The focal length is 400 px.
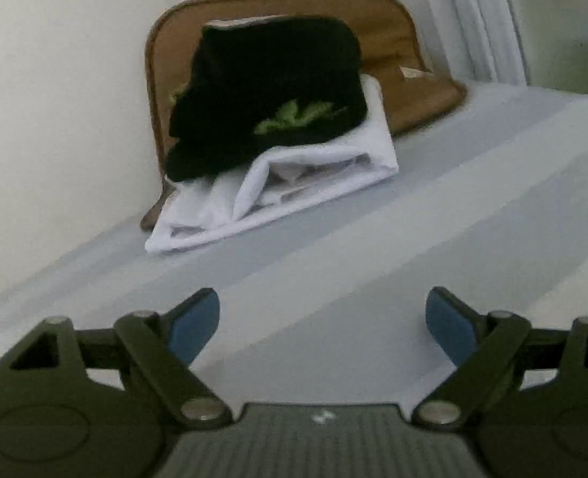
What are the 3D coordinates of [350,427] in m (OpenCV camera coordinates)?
(0.008, 0.029, 0.055)

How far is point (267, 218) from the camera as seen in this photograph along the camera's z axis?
0.904ft

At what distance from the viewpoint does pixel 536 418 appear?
4.9 centimetres

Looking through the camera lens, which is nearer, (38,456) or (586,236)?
(38,456)

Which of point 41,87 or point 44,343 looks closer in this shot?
point 44,343

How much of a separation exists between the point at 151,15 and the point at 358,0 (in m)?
0.23

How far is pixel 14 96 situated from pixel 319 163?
387 mm

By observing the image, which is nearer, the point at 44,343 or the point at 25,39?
the point at 44,343

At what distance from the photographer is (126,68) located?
15.03 inches

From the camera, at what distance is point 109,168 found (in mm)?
432

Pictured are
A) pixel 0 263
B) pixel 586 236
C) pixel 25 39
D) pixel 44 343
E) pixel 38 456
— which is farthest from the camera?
pixel 0 263

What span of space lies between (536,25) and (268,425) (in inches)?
18.98

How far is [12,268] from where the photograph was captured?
1.531ft

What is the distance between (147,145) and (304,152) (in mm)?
257

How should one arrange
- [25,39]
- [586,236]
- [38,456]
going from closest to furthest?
1. [38,456]
2. [586,236]
3. [25,39]

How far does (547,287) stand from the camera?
0.497 ft

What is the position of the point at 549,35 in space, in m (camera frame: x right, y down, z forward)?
(0.286, -0.220, 0.330)

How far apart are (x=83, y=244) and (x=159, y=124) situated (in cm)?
20.0

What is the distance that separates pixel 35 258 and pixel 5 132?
0.18 metres

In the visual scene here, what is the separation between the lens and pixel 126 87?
392 mm

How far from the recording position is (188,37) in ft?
1.19

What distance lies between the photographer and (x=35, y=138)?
1.293ft

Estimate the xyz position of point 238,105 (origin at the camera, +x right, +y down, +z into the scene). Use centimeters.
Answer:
(-3.9, -9.2, 26.2)
